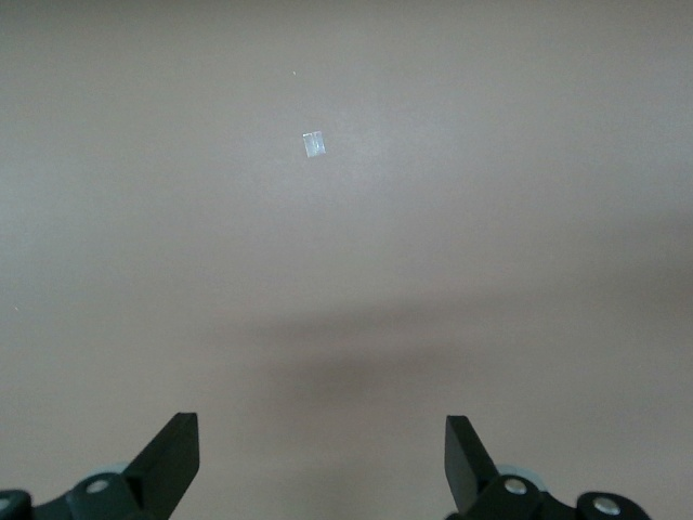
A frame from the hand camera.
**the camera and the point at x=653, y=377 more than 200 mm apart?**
yes

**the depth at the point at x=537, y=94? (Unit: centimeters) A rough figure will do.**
53

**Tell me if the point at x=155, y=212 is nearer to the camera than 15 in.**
no

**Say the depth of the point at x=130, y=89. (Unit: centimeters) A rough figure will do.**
54

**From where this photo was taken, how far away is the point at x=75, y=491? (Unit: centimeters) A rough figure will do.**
10

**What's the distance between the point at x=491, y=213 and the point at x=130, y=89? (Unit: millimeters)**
498

